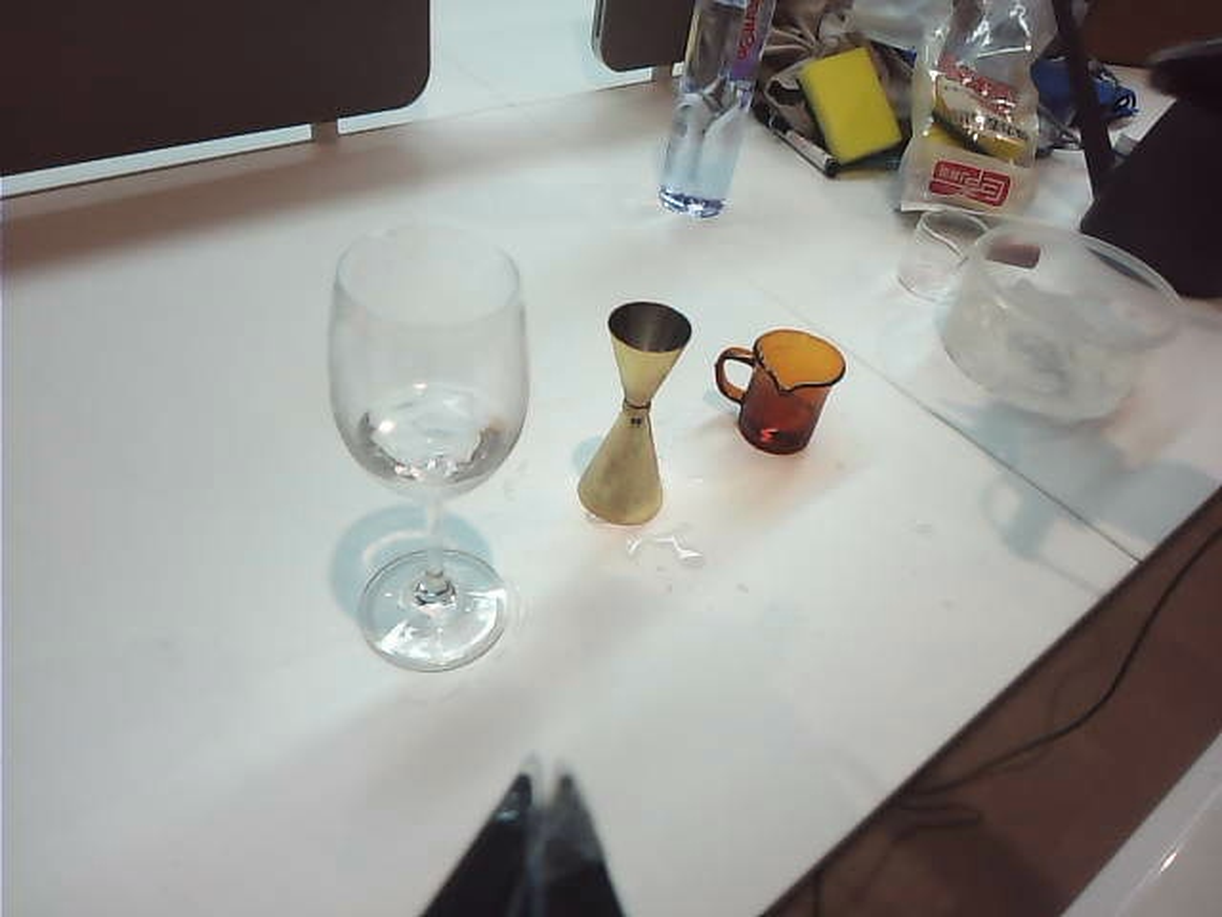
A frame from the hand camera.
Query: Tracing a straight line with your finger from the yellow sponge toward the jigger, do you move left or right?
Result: Left
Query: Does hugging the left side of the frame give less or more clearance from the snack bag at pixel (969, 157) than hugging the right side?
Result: More
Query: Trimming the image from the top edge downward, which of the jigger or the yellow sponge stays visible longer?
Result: The jigger
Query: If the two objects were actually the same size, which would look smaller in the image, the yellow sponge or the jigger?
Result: The yellow sponge
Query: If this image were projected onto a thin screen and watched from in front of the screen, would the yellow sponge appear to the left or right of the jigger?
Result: Right
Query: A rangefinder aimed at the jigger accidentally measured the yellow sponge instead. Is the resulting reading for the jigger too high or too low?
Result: Too high
